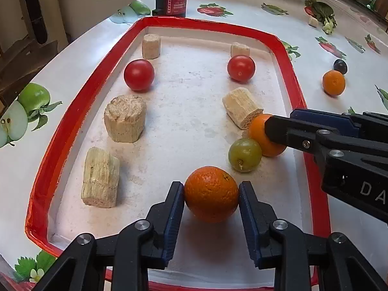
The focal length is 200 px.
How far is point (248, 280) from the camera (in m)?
0.11
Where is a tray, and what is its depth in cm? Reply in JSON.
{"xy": [291, 75], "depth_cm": 20.8}
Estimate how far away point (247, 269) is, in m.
0.11
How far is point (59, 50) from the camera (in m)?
1.35
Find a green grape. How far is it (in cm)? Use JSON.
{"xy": [244, 155], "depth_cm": 14.1}
